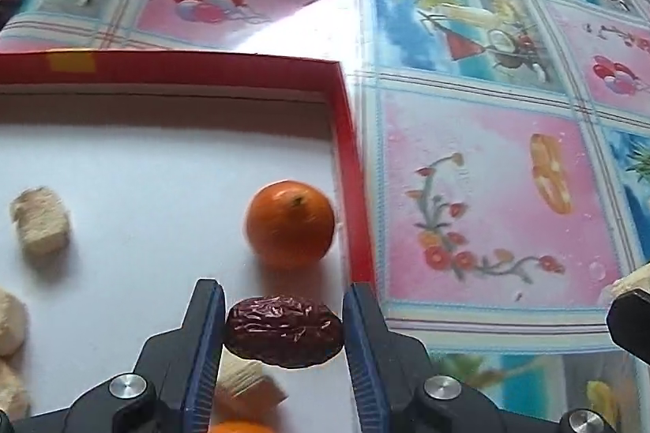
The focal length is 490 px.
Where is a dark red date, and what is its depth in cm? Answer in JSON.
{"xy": [285, 331], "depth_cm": 11.5}
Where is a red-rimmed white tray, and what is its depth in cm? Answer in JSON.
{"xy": [153, 146], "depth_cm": 22.5}
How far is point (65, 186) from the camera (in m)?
0.208
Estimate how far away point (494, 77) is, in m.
0.283
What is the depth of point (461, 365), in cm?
18.0
